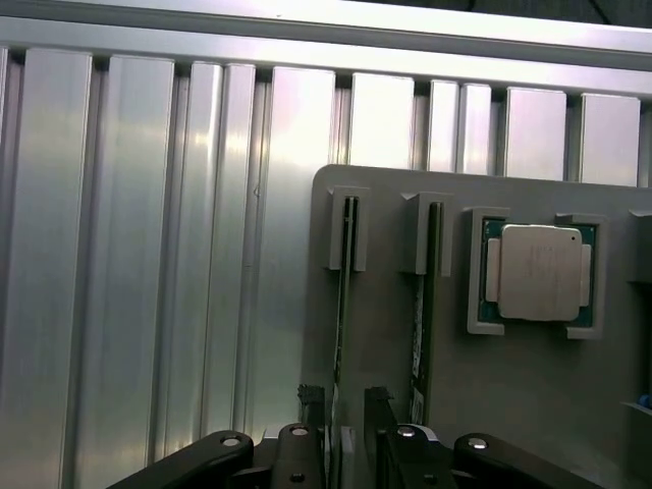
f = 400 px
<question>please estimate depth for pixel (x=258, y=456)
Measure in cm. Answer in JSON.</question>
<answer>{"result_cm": 10.2}</answer>
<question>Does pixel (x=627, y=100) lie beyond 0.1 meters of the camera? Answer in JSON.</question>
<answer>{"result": true}</answer>
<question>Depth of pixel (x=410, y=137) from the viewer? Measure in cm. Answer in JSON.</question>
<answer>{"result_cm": 20.1}</answer>
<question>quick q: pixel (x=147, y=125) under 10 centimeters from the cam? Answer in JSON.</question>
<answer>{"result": false}</answer>
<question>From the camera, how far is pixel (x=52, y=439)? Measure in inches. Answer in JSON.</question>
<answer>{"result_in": 7.4}</answer>
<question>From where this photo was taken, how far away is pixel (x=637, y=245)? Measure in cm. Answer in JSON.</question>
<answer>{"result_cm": 19.6}</answer>
